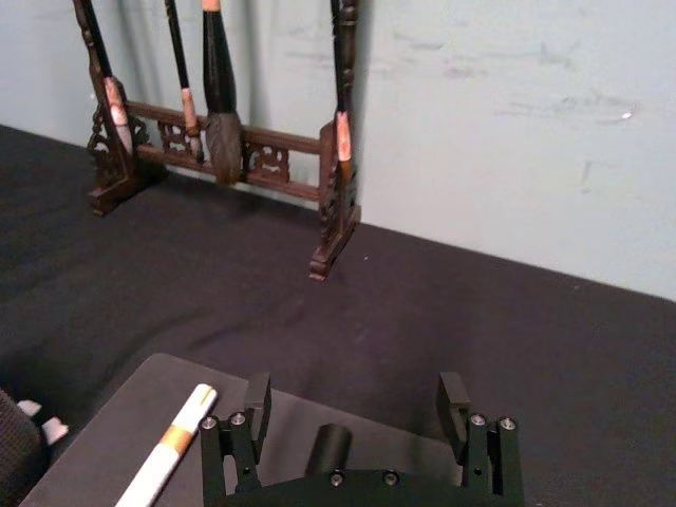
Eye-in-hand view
Work out how far the black marker seen at x=331, y=449 is from the camera's viewpoint.

22.9 cm

the spot at pixel x=597, y=107 vs the spot at pixel x=51, y=211, which is further away

the spot at pixel x=51, y=211

Depth of the spot at pixel x=510, y=244 from the viewer?

38.1 cm

